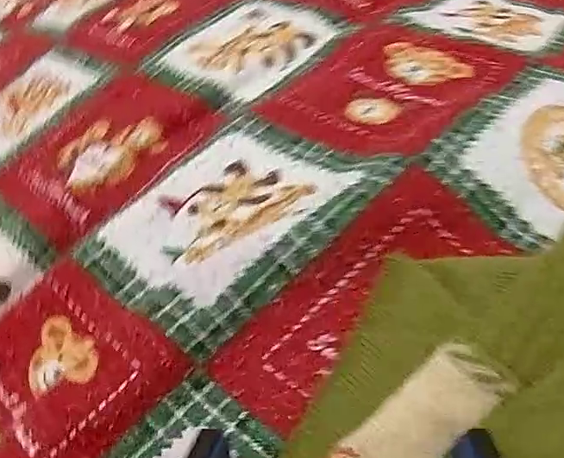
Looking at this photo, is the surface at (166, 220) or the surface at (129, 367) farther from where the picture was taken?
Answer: The surface at (166, 220)
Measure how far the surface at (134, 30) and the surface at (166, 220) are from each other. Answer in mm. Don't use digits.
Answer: One hundred seventy-two millimetres
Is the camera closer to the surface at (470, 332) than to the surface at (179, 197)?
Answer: Yes
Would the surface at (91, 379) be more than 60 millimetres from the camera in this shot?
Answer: Yes
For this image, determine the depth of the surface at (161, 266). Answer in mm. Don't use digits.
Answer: One hundred seventy-seven millimetres
